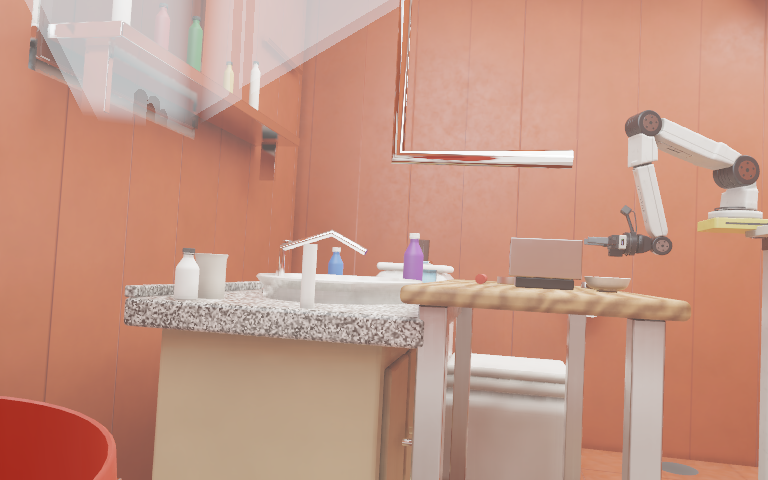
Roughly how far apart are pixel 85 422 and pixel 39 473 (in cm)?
7.6

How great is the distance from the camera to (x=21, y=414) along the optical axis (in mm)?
425

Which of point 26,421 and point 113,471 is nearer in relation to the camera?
point 113,471

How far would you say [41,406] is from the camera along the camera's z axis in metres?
0.418

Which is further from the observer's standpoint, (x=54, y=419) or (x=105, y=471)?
(x=54, y=419)

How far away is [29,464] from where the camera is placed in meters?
0.424

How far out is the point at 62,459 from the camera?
0.408 metres

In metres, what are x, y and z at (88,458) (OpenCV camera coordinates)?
(-0.195, 0.144, 0.385)

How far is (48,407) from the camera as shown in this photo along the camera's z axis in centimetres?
41.4

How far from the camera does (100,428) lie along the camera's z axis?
0.367 m

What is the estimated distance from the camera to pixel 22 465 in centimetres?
42.6

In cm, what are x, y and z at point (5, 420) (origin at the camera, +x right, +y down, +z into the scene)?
(-27.8, 13.3, 42.9)

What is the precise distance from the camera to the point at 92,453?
0.379 meters

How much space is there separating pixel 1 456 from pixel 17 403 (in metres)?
0.044

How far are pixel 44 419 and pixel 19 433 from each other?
28mm

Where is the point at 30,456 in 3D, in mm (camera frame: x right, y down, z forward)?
(-256, 157, 423)

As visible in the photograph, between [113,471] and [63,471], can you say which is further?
[63,471]

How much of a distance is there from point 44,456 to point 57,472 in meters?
0.017

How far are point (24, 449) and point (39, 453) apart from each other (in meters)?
0.015

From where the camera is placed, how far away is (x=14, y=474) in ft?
1.405
